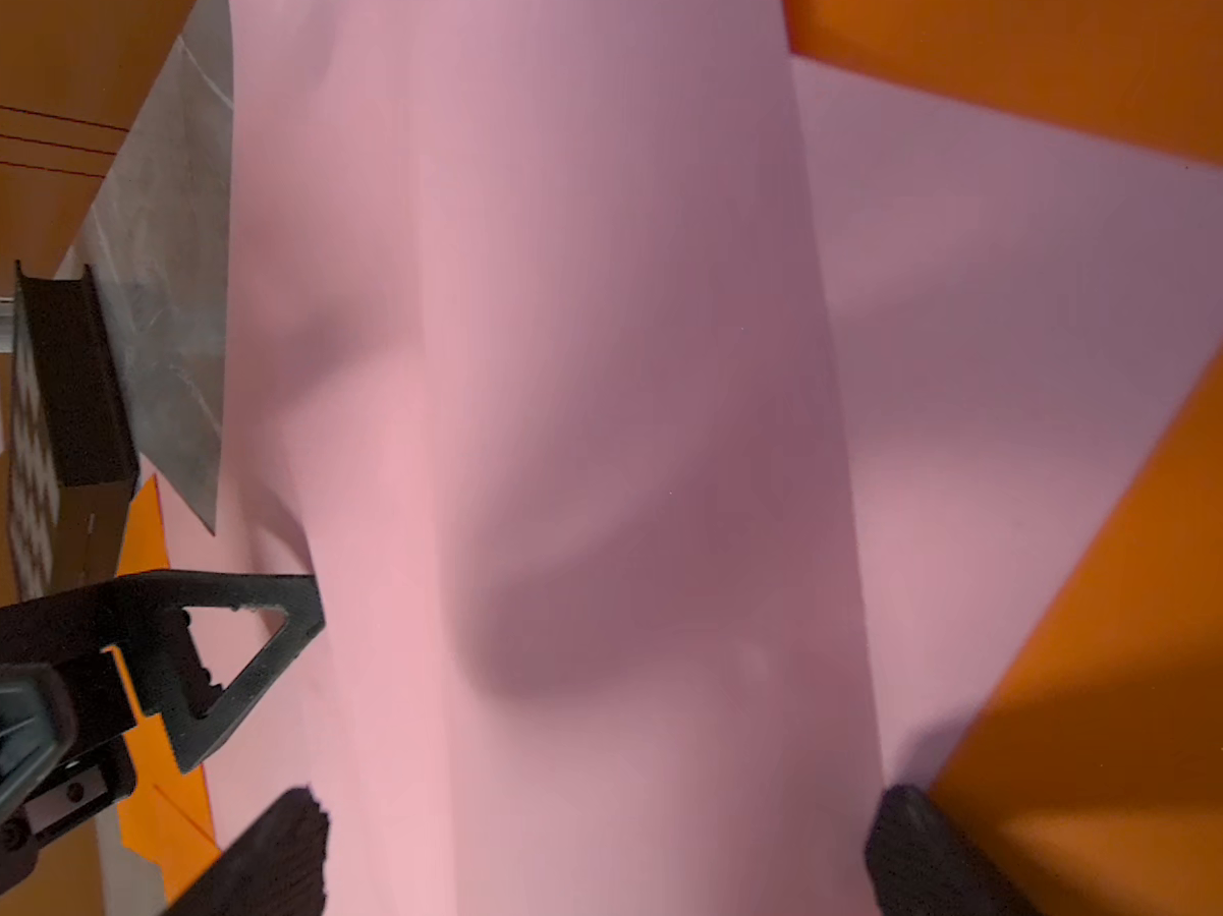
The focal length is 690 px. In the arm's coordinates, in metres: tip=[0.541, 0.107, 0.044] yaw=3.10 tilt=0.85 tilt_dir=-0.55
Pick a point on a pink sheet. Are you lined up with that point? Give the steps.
Pink sheet: at (488, 430)
Going straight down, the gripper lands at: (741, 733)
Error right in the picture: about -0.063 m
Error up in the picture: about 0.046 m
Picture right, in the arm's axes = (cos(yaw), sin(yaw)) = (cos(3.10), sin(3.10)) = (-0.999, 0.042)
Picture up, in the arm's axes = (-sin(yaw), cos(yaw)) = (-0.042, -0.999)
Move = error right * picture right + error up * picture up = -0.063 * (-0.999, 0.042) + 0.046 * (-0.042, -0.999) = (0.061, -0.049) m
New position = tip + move = (0.541, 0.107) + (0.061, -0.049) = (0.602, 0.058) m
Length of the move = sqrt(0.061^2 + (-0.049)^2) = 0.078 m
Lined up (within 0.02 m)? 0.078 >= 0.02, so no
